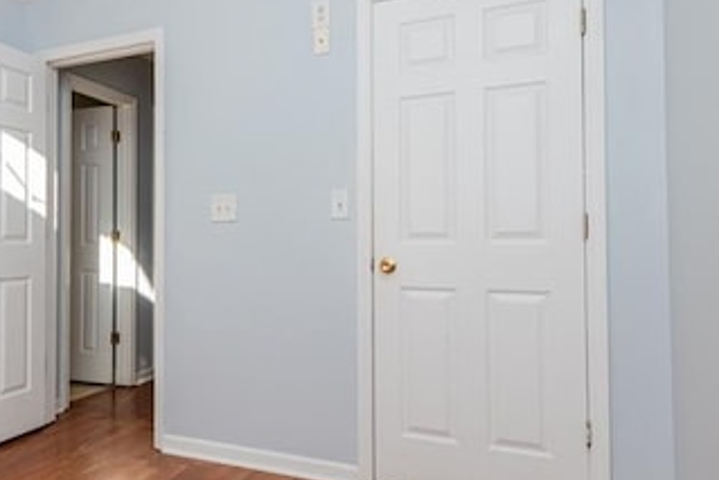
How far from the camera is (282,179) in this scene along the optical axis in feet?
8.49

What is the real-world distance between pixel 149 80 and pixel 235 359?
2.55m

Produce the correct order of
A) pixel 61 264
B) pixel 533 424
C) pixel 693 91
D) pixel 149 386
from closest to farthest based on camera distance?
pixel 693 91
pixel 533 424
pixel 61 264
pixel 149 386

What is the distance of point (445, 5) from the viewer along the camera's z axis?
243 centimetres

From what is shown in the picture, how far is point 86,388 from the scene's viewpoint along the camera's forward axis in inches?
152

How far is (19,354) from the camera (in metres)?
2.72

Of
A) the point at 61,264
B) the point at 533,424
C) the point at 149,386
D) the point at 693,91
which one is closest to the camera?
the point at 693,91

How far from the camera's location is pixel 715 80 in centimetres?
171

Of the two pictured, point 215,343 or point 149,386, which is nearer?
point 215,343

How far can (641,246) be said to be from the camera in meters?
2.25

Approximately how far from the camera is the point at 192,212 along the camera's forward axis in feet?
8.89

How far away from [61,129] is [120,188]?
34.3 inches

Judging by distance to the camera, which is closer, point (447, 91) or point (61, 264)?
point (447, 91)

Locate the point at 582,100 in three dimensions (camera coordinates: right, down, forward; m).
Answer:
(0.75, -0.49, 2.30)

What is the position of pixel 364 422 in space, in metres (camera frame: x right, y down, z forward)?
(-0.01, 0.74, 2.45)

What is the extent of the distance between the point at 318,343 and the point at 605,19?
1.59m

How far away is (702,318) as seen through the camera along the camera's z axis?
1844 mm

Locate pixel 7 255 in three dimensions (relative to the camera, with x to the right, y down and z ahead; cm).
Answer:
(-176, 8, 266)

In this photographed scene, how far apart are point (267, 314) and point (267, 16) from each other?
4.36ft

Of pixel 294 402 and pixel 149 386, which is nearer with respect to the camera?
pixel 294 402

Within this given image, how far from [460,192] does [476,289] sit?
0.37 metres

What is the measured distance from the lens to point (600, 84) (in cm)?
228

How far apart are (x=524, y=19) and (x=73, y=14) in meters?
2.21
